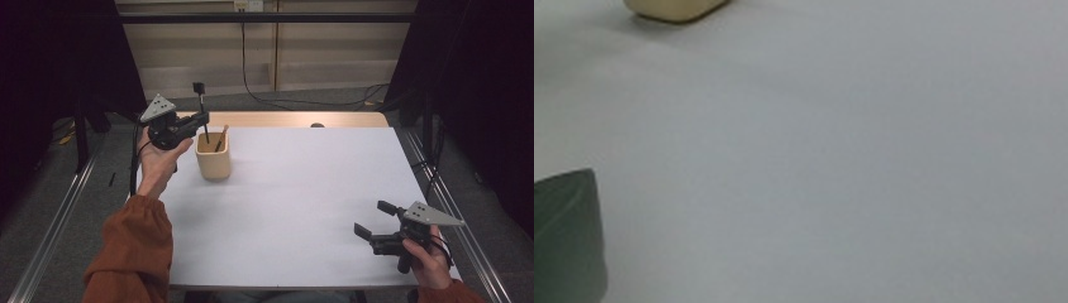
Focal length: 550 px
point (x=736, y=128) vs point (x=975, y=151) closest:
Point (x=975, y=151)
viewer distance to point (x=626, y=184):
28.3 cm
d(point (x=679, y=131), point (x=924, y=235)):
15.8 cm
excess range of point (x=863, y=26) relative to point (x=924, y=235):
16.7 cm
point (x=679, y=131) observed depth:
31.6 cm
point (x=784, y=92) distance to camera:
33.2 cm
straight-line distance point (x=975, y=151) to point (x=863, y=26):
16.2 cm
3D dist point (x=784, y=92) to point (x=626, y=184):
10.6 cm
